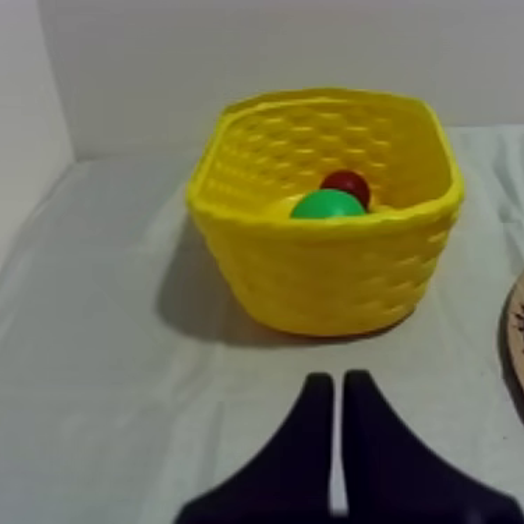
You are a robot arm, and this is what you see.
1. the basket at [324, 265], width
18.2 centimeters.
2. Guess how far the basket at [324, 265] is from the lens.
35.4 centimeters.
